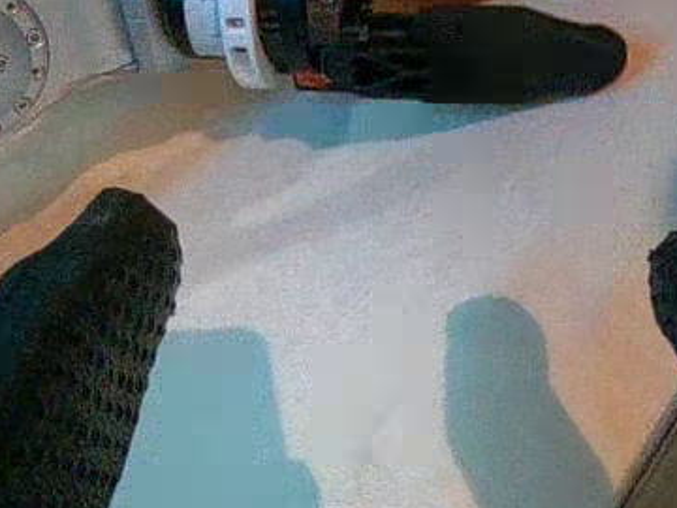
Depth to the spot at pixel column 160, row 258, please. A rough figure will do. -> 10 centimeters
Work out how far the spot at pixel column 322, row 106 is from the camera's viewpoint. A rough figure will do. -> 27 centimeters
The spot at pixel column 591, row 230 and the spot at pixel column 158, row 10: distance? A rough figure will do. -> 15 centimeters
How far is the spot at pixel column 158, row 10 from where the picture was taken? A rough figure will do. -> 23 centimeters
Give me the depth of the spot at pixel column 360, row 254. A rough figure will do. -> 21 centimeters
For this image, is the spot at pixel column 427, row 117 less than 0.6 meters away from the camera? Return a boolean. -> True
